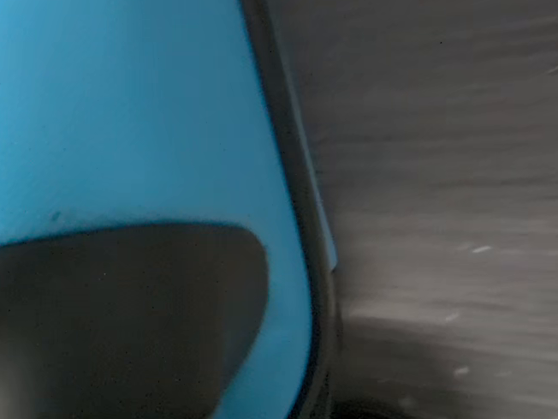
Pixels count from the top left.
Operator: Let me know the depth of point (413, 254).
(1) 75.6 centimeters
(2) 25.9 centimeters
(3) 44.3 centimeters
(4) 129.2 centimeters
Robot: 2
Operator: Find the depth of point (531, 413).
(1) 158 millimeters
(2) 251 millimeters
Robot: 2
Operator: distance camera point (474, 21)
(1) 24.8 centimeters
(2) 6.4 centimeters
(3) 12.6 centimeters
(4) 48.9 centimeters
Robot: 1
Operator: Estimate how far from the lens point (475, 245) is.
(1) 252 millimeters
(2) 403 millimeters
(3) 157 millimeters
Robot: 1
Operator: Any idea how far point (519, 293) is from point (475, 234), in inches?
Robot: 0.8 inches
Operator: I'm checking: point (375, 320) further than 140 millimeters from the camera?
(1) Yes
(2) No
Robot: 1
